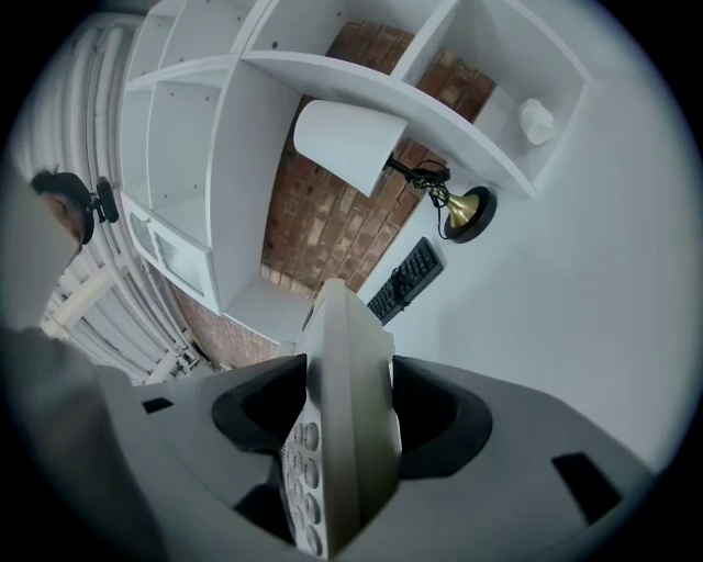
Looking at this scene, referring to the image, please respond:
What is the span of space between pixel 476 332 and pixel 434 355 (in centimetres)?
8.3

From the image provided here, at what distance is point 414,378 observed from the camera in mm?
70

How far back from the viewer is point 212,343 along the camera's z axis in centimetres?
189.0

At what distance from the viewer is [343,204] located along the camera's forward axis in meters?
0.534

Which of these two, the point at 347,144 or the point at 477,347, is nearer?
the point at 477,347

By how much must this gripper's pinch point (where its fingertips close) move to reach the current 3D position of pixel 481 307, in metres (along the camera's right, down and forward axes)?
(0.196, -0.009, 0.095)

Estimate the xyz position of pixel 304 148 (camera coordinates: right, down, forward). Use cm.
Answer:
(-8.4, -23.7, 25.6)

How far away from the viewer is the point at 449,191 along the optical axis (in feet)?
1.202

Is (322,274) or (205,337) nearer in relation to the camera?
(322,274)

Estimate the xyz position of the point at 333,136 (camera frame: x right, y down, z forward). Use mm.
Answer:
(-28, -229, 222)

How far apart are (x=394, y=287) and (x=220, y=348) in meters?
2.633

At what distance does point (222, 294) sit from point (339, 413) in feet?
1.973

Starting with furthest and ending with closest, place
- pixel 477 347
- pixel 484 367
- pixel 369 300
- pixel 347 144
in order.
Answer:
pixel 369 300
pixel 347 144
pixel 477 347
pixel 484 367

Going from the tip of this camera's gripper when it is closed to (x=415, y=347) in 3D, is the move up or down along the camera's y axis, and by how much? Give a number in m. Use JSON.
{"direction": "down", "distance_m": 0.085}

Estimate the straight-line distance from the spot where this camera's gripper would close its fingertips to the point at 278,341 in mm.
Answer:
546

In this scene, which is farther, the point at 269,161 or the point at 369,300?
the point at 369,300

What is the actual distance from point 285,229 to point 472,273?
25.06 inches

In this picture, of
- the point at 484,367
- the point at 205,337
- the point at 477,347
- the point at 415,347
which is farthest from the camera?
the point at 205,337

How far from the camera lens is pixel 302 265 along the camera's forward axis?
28.44 inches

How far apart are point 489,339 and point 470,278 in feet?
0.372

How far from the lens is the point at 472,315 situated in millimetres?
211

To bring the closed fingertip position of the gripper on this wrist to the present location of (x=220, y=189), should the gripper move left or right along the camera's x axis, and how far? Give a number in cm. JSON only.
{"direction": "left", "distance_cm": 27.5}

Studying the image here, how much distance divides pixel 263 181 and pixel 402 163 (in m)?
0.412

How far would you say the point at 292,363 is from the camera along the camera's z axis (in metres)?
0.080

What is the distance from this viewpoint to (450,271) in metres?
0.303

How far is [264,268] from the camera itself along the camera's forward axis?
783 millimetres

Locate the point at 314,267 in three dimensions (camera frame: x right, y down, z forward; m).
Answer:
(-0.156, -0.044, 0.716)
